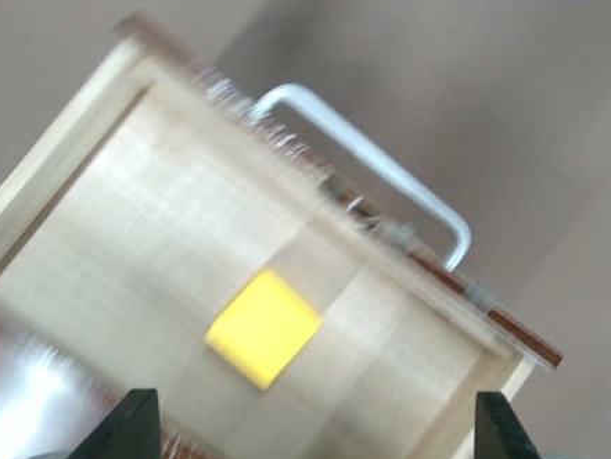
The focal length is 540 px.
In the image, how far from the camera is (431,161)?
489 mm

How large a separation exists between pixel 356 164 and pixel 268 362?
22.4 cm

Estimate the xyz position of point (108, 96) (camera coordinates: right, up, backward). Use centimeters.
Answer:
(-11.3, 7.7, -31.9)

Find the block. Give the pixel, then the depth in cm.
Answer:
(263, 326), 32.7 cm

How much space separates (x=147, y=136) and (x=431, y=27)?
286 mm

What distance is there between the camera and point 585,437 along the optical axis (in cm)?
51.4

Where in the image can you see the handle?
(376,161)

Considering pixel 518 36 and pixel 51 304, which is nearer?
pixel 51 304

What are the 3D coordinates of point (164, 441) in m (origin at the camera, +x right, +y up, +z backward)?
(-0.073, -0.110, -0.288)

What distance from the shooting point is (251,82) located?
0.479m

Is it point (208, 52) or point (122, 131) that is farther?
point (208, 52)

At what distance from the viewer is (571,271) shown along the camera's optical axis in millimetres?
500

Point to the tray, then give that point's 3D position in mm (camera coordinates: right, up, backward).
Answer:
(110,253), at (-118, -14, -337)

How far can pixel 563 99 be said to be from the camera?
0.487m

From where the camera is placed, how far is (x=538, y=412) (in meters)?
0.511

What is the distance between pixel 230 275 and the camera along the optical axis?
34.2cm

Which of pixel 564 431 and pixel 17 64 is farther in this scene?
pixel 564 431

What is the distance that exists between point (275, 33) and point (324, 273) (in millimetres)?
244

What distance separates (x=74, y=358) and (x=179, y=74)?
0.602 ft

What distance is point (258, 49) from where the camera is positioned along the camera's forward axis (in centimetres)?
47.6
